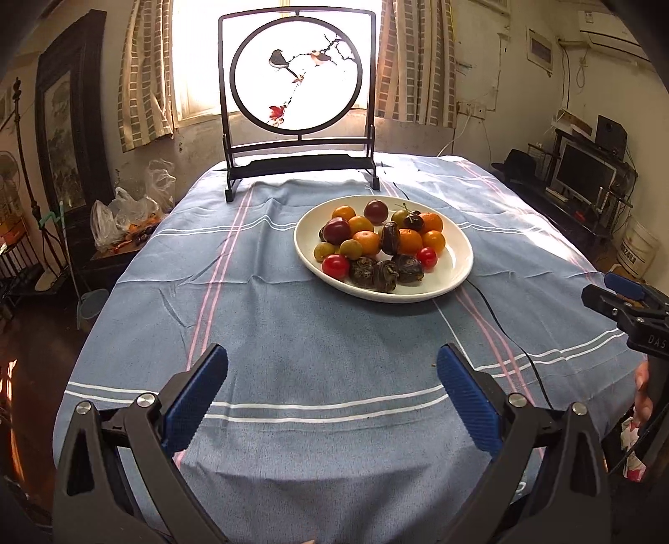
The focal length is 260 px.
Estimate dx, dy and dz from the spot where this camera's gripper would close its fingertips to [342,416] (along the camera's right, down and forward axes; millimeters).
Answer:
(10, 86, 66)

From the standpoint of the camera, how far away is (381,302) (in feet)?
0.978

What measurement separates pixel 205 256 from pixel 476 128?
1527 millimetres

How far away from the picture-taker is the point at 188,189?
1226mm

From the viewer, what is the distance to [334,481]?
139 mm

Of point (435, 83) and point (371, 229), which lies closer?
point (371, 229)

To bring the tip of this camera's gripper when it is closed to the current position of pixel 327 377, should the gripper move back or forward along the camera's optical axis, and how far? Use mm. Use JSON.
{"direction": "forward", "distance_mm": 96}

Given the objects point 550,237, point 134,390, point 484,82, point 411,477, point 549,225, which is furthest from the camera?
point 484,82

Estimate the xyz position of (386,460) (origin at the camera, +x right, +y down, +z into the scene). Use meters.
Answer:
(0.042, 0.143, 0.157)

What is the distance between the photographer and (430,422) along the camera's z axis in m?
0.185

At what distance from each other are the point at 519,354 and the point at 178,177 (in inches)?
61.30

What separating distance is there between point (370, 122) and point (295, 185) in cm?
24.0

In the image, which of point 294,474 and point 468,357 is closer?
point 294,474

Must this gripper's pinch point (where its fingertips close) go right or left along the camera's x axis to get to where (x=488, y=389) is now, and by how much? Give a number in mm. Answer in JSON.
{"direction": "right", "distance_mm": 55}

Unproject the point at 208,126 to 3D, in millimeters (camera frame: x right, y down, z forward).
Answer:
(-637, -767, 1060)

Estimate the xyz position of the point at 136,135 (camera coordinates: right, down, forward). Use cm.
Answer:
(-88.9, -63.2, 78.5)

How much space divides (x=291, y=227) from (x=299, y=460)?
1.157ft

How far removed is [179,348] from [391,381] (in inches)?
8.93

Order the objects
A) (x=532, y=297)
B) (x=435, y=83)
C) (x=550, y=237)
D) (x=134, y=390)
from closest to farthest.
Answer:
(x=134, y=390) → (x=532, y=297) → (x=550, y=237) → (x=435, y=83)

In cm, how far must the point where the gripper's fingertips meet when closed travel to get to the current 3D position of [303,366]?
11.9

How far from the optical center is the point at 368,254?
0.332m

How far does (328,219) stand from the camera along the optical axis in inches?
16.38

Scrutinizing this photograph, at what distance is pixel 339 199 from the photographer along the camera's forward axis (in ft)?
1.442

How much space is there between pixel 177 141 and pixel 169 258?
3.705 feet

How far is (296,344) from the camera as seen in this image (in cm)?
25.4

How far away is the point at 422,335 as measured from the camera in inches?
10.32

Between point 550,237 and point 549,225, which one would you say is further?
point 549,225
